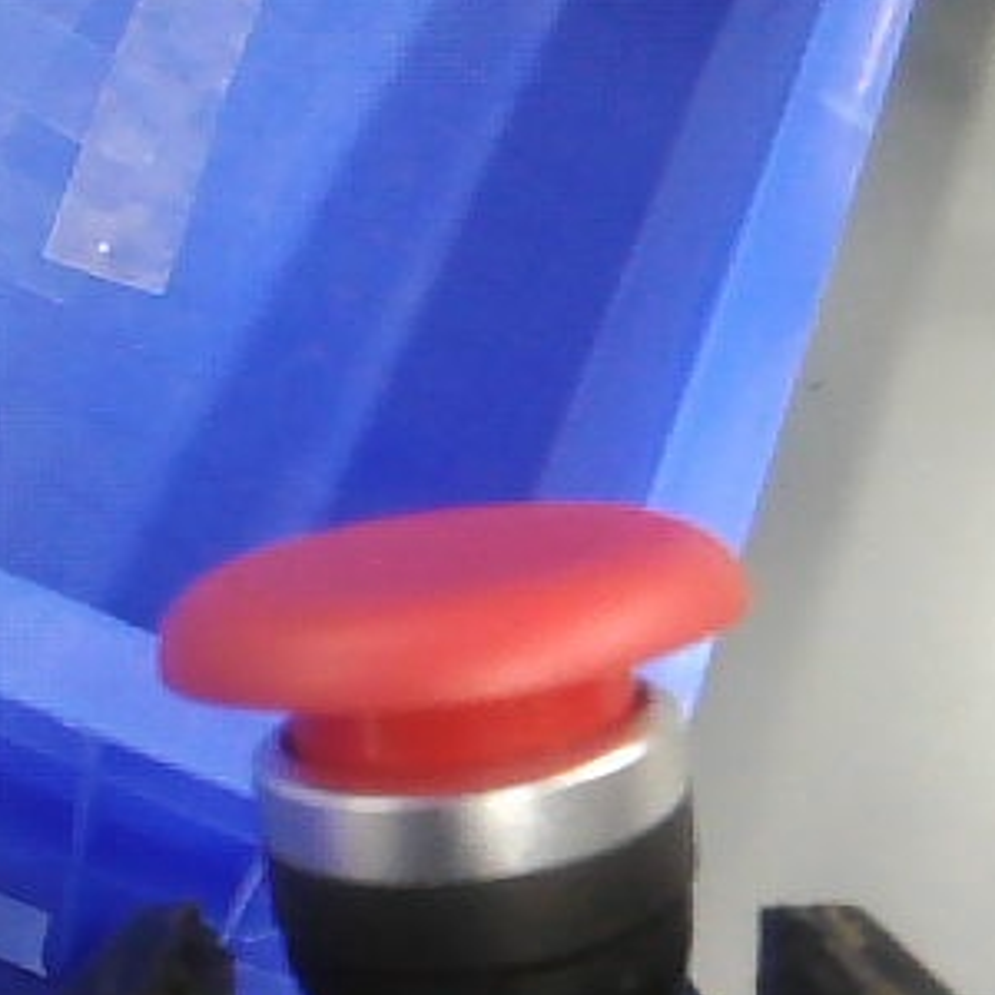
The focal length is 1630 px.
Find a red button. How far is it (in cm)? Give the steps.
Pixel: (456, 648)
Opposite edges: (176, 689), (741, 608)
Span in pixels = √((741 - 176)² + (689 - 608)²) = 571 px
True span ≈ 3.9 cm
Distance from the camera = focal length · true span / span in pixels = 1630 · 3.9 / 571 = 11.1 cm
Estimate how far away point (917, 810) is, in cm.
113.4
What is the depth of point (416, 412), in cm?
40.4
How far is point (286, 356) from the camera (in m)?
0.402
